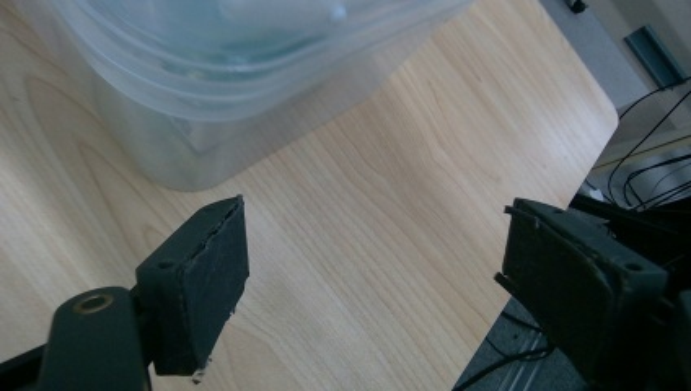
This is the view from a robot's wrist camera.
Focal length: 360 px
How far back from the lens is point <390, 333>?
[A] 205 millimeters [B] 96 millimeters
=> A
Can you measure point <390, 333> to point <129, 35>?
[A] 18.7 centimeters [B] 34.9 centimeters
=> A
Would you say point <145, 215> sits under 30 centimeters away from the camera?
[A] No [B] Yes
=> B
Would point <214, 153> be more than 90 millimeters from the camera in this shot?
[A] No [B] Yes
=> B
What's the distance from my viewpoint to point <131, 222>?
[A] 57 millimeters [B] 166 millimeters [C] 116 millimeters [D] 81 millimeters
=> B
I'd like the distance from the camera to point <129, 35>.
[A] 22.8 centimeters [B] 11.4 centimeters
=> B
